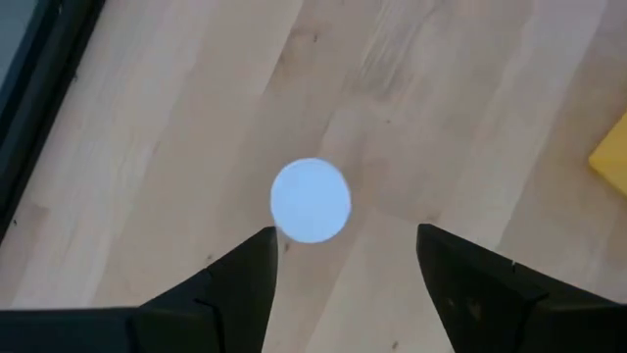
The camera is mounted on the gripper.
> relative position of the pill bottle wrt fingertips in gripper coords
A rough figure will do.
Left: 12 millimetres / up: 0 millimetres / forward: 28 millimetres
